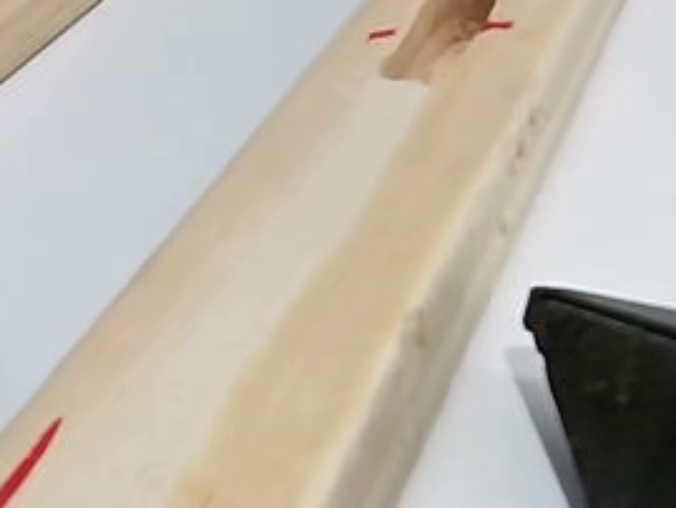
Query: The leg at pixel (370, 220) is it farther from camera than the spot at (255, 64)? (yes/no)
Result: No.
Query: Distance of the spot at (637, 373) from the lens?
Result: Depth: 7.9 cm.
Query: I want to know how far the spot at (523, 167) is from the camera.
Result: Close to 11.6 cm.
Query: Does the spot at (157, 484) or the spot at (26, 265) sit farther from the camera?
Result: The spot at (26, 265) sits farther back.
